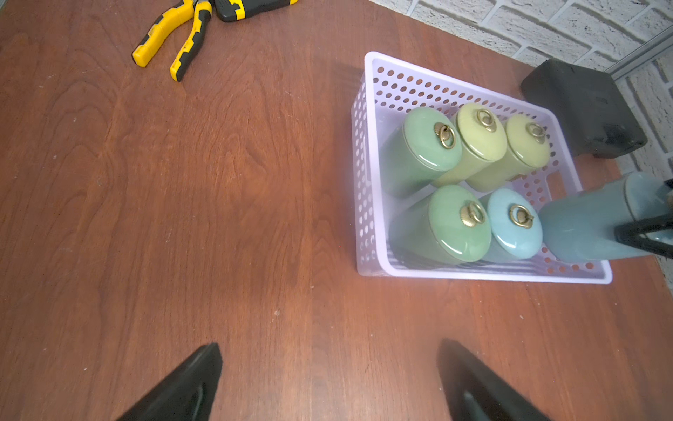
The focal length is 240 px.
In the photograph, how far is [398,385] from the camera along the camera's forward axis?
0.864 feet

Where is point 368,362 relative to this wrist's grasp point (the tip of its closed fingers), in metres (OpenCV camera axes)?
(0.040, 0.103, 0.166)

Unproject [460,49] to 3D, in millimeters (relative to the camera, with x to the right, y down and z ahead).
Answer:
(279, -334, 510)

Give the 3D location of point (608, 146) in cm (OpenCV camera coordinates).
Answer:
(55.9, -13.0, 47.5)

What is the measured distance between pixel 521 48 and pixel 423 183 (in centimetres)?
54.4

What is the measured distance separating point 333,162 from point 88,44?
0.309m

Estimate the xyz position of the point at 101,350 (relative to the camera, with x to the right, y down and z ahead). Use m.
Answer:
(-0.194, 0.107, 0.198)

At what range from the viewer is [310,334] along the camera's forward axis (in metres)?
0.251

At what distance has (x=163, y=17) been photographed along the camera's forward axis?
28.5 centimetres

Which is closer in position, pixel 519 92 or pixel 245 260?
pixel 245 260

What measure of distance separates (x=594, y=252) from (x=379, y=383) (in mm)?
282

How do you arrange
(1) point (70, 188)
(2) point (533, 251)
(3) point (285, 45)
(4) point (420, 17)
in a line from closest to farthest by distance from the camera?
(1) point (70, 188) → (2) point (533, 251) → (3) point (285, 45) → (4) point (420, 17)

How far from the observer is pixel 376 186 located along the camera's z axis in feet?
0.766

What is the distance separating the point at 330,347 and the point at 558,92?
0.626 m

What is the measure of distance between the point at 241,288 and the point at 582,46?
88.3 centimetres

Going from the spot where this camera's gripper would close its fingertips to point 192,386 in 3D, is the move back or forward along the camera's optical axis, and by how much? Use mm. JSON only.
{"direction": "back", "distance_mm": 21}

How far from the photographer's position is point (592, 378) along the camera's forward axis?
34.9 centimetres

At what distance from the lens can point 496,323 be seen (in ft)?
1.068

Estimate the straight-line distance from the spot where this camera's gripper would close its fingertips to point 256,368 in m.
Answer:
0.175

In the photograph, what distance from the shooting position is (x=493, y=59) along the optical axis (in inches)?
21.20

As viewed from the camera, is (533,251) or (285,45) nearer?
(533,251)

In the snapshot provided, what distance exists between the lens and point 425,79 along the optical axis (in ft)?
1.085

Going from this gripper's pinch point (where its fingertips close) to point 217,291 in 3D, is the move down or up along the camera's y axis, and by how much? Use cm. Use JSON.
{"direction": "down", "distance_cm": 2.2}

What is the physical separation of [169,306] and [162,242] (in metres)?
0.059

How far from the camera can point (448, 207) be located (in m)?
0.242

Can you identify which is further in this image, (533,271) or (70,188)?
(533,271)

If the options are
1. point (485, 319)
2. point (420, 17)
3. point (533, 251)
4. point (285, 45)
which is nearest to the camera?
point (533, 251)
